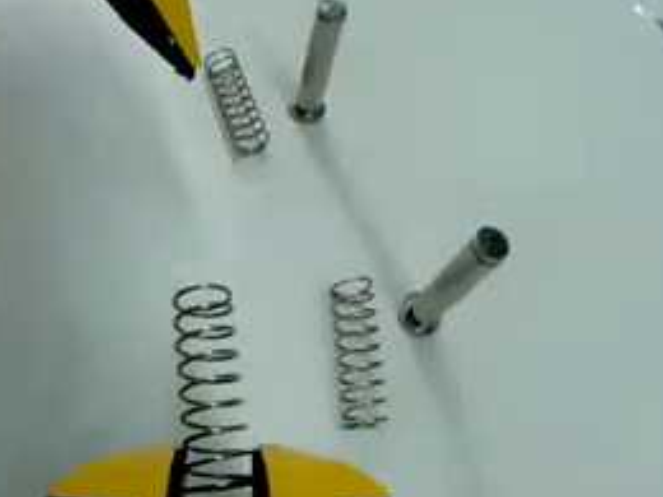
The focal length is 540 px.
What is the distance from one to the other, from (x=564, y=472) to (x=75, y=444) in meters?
0.179

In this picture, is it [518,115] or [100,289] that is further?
[518,115]

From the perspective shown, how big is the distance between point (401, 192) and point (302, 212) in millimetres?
45

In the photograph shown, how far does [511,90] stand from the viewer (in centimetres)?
27.8

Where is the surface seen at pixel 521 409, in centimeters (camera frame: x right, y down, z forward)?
(7.5, 6.2, 19.4)

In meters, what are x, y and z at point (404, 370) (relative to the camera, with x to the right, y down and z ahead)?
(0.027, 0.044, 0.190)

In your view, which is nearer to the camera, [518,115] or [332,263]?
[332,263]

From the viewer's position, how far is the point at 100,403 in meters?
0.159

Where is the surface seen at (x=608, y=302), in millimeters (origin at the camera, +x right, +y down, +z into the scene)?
(130, 27, 227)

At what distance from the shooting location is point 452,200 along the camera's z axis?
0.759 feet

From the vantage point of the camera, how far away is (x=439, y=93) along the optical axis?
0.262m

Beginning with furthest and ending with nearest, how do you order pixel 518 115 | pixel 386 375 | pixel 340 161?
pixel 518 115 > pixel 340 161 > pixel 386 375

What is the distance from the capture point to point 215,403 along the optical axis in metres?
0.167

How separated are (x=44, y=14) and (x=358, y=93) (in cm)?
16.8

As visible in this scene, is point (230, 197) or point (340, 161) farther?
point (340, 161)

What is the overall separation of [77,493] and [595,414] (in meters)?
0.199

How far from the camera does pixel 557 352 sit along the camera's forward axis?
209 mm

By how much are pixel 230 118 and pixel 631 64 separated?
29.7cm

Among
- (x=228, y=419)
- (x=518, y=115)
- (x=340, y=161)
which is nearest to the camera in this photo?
(x=228, y=419)

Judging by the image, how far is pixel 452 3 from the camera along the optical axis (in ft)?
1.002

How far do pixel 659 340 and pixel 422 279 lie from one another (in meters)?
0.132

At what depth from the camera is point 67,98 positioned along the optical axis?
0.687 feet

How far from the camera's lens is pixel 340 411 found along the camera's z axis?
0.585ft
